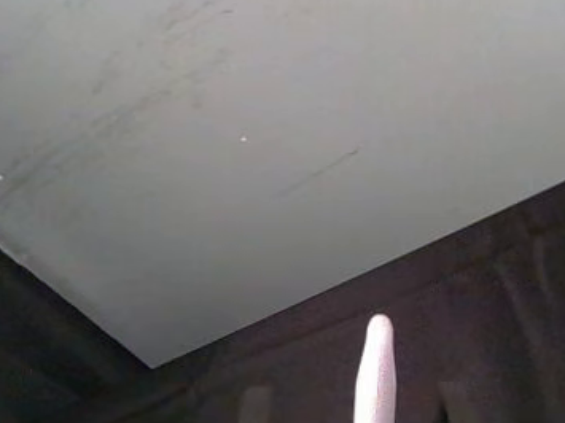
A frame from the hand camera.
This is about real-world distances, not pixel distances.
the point at (164, 419) distance from the point at (137, 56)	419 mm
distance camera to the point at (541, 334)	340 mm
distance from camera to the point at (236, 275)	925 mm
the point at (440, 186) distance to camera	789 mm
